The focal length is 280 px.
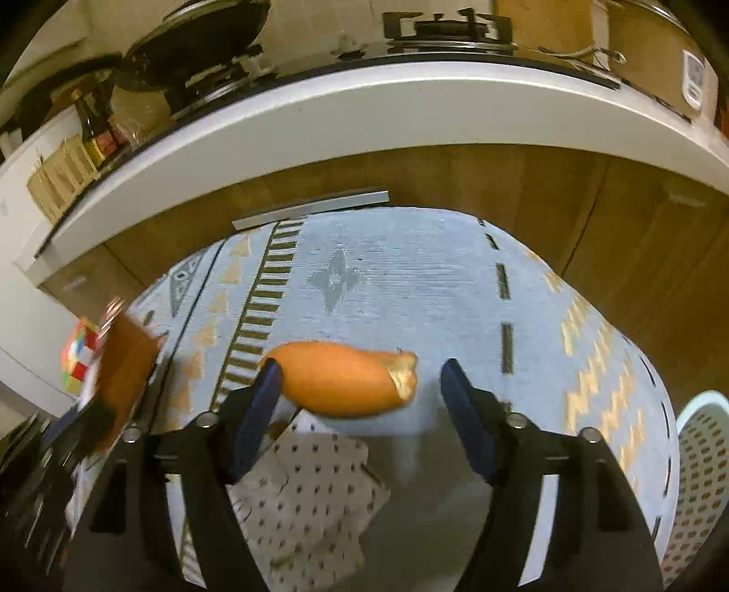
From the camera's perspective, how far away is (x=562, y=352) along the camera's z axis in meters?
0.12

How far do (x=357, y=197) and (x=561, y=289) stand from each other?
167mm

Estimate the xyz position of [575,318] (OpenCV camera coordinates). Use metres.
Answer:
(0.123, 0.013, 0.129)

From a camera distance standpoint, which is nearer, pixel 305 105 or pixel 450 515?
pixel 450 515

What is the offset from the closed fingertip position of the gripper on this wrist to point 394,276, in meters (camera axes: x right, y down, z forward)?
(0.018, -0.049, 0.045)

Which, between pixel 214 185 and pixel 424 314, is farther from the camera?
pixel 214 185

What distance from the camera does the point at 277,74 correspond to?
230 millimetres

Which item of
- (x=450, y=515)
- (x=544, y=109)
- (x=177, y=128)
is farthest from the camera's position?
(x=177, y=128)

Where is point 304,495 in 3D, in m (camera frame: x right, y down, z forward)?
(-0.029, 0.097, 0.109)

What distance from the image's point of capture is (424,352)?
5.74 inches

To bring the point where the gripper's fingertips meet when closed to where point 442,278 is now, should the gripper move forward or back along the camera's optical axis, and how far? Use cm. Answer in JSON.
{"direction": "forward", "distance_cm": 3.4}

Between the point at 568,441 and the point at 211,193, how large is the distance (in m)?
0.28

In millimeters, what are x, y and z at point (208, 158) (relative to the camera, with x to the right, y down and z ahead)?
(-120, -107, 175)

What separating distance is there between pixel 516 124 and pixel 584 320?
0.14m

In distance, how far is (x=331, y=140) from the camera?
17.3 centimetres

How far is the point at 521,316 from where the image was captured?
0.14 meters

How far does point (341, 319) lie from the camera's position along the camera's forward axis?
0.17m

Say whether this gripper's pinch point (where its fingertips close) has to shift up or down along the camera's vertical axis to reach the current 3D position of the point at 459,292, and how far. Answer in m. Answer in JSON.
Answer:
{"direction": "up", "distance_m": 0.039}

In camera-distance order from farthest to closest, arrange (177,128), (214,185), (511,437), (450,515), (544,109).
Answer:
1. (177,128)
2. (214,185)
3. (544,109)
4. (450,515)
5. (511,437)

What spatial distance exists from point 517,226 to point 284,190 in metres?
0.23

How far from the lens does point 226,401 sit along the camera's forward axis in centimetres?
8.4

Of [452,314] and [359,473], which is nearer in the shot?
[359,473]

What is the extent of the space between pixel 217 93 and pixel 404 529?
1.741 feet

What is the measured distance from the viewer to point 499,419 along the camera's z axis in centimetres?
7.6

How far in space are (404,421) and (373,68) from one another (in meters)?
0.25

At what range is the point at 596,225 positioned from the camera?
236 millimetres

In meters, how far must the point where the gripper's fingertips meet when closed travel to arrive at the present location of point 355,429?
0.03
